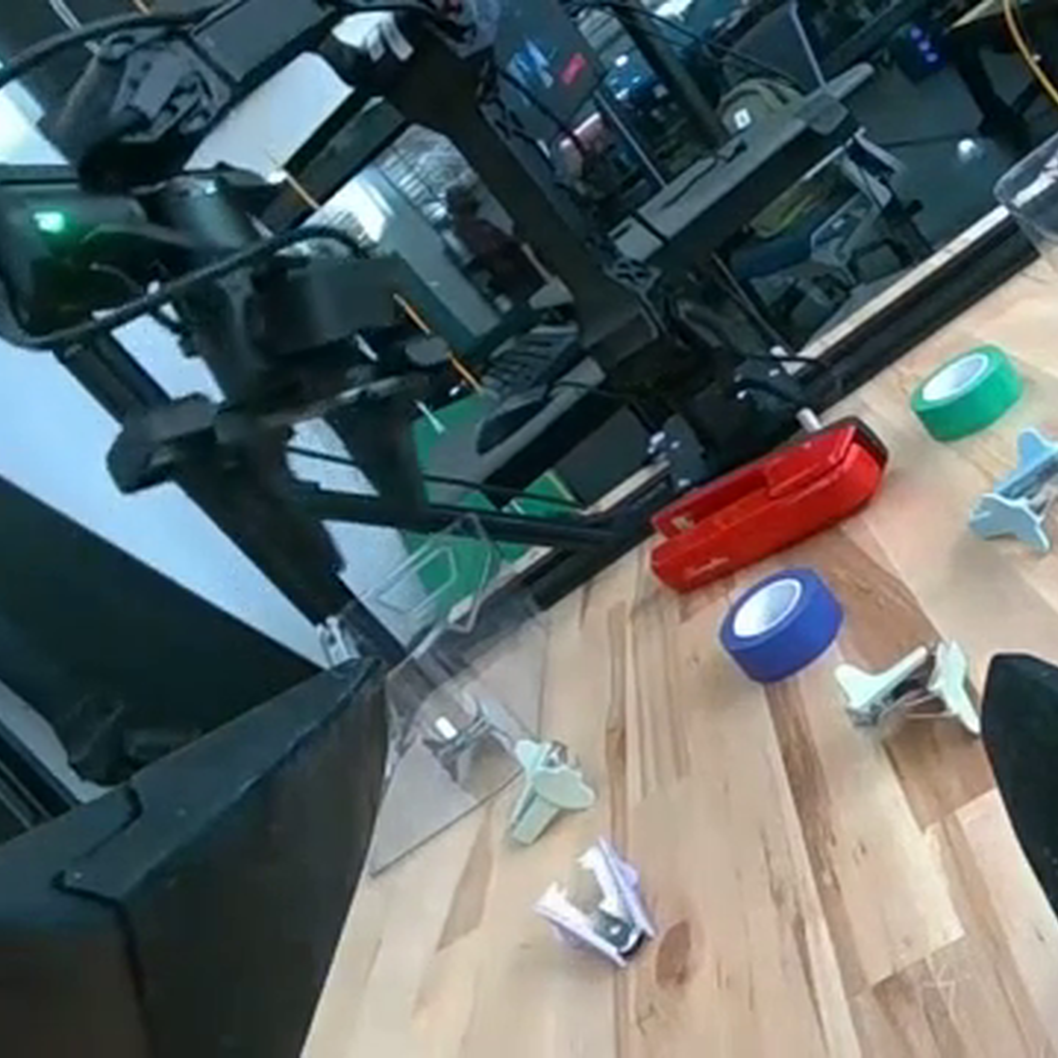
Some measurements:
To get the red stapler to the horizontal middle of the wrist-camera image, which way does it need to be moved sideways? left
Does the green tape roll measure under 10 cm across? yes
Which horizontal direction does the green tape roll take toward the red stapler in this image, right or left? left
